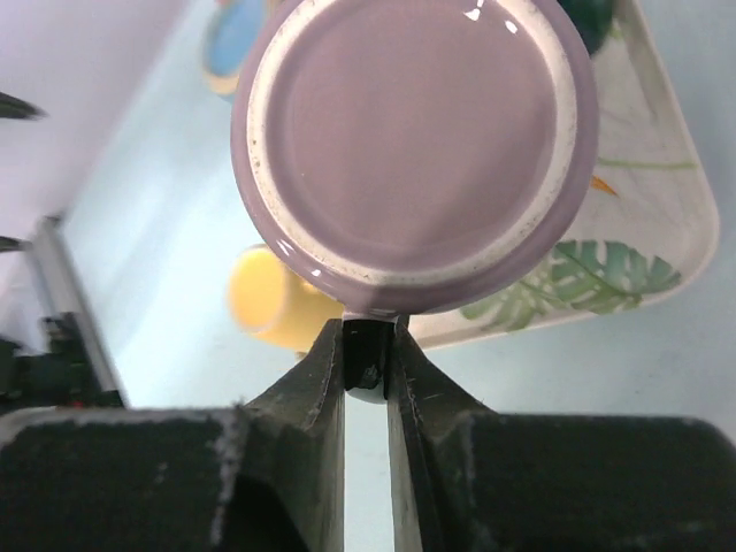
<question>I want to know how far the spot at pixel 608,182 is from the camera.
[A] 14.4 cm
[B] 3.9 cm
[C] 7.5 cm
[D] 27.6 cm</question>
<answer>[D]</answer>
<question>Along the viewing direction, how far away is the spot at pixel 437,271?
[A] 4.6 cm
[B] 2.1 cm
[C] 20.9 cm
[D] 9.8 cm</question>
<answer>[D]</answer>
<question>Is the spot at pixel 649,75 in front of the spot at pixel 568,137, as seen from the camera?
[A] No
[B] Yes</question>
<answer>[A]</answer>
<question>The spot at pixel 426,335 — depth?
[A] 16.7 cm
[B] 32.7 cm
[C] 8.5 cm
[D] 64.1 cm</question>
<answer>[B]</answer>
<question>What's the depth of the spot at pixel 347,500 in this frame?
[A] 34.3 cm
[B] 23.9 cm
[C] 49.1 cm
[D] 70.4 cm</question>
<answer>[A]</answer>
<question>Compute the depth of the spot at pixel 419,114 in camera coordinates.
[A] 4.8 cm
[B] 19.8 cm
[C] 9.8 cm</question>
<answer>[C]</answer>
